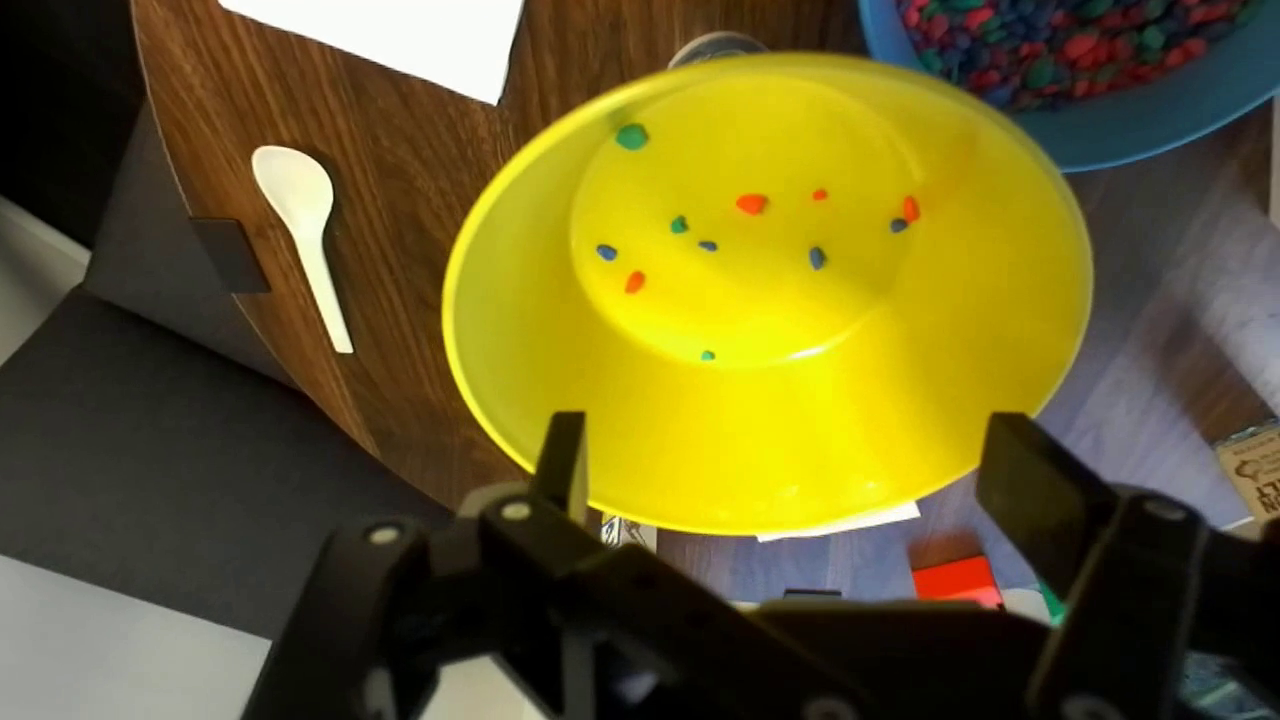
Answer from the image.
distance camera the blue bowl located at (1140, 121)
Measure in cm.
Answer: Around 28.2 cm.
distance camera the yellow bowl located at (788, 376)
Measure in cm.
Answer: Around 29.0 cm.
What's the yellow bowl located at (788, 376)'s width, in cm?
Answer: Around 16.6 cm.
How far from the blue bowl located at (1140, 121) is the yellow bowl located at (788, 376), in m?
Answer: Around 0.166 m.
